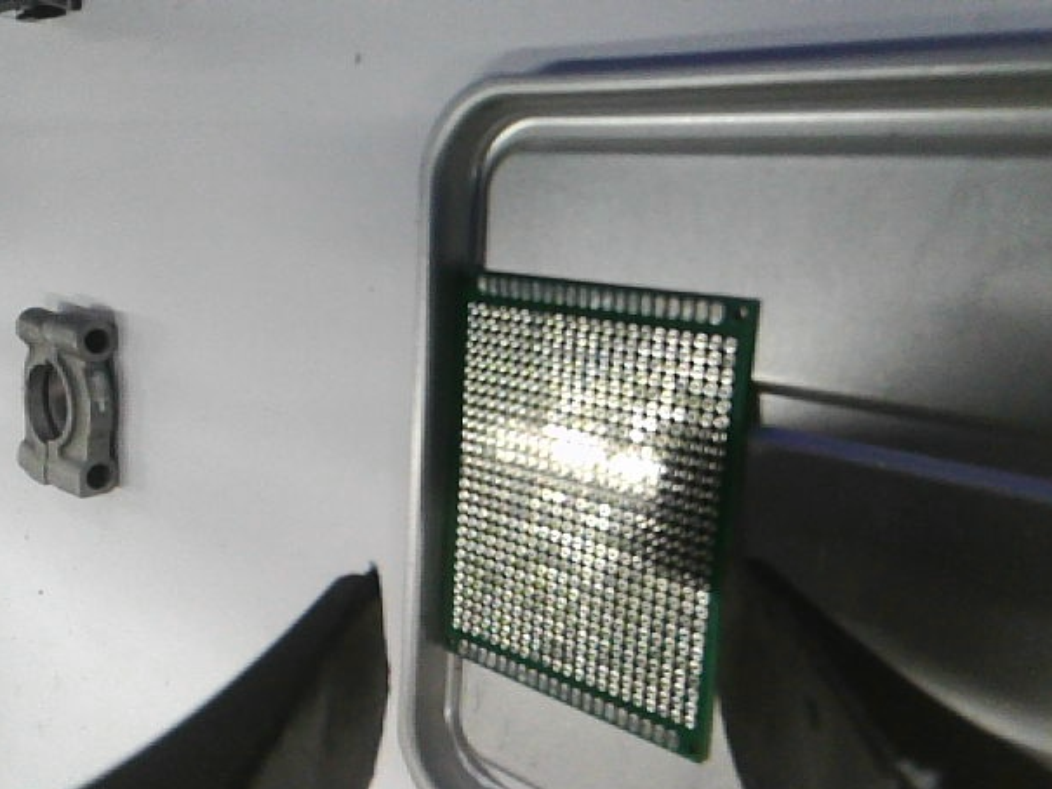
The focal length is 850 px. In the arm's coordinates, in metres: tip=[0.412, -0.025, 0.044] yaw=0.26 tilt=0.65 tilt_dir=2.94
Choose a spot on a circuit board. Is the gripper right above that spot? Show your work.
Circuit board: at (592, 523)
Spot straight below the gripper: (673, 566)
Offset right in the picture ≈ -0.016 m
Offset up in the picture ≈ 0.005 m
Picture right, in the arm's axes = (cos(yaw), sin(yaw)) = (cos(0.26), sin(0.26)) = (0.966, 0.257)
Picture up, in the arm's axes = (-sin(yaw), cos(yaw)) = (-0.257, 0.966)
Move = offset right × picture right + offset up × picture up = -0.016 × (0.966, 0.257) + 0.005 × (-0.257, 0.966) = (-0.017, 0.001) m
New position = tip + move = (0.412, -0.025) + (-0.017, 0.001) = (0.395, -0.024) m
Distance to move = √((-0.017)² + 0.001²) = 0.017 m
Lined up (within 0.02 m)? 0.017 < 0.02, so yes
